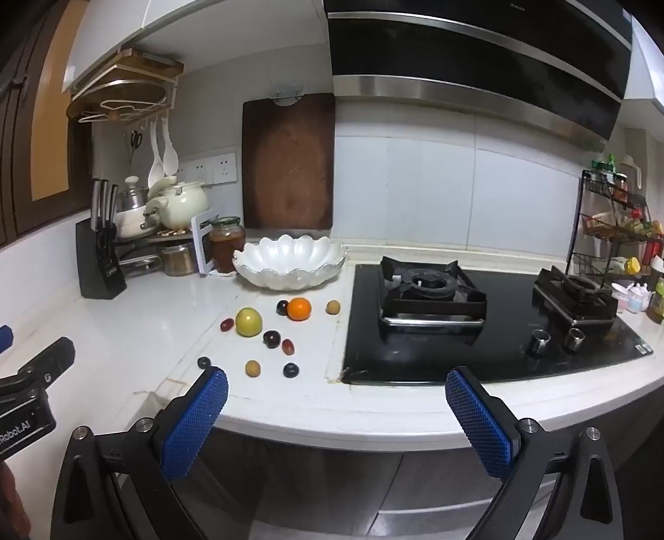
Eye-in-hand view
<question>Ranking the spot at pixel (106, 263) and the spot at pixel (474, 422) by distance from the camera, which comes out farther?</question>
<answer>The spot at pixel (106, 263).</answer>
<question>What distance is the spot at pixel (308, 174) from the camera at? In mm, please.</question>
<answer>696 millimetres.</answer>
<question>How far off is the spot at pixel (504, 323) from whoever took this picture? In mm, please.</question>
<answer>441 millimetres.</answer>
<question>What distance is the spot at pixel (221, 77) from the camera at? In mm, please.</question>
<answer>625 millimetres.</answer>
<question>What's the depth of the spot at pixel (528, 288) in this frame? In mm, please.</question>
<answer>589 millimetres.</answer>
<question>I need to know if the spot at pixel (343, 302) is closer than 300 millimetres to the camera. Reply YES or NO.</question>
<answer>NO.</answer>
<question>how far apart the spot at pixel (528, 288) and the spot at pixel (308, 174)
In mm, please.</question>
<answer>680 millimetres.</answer>
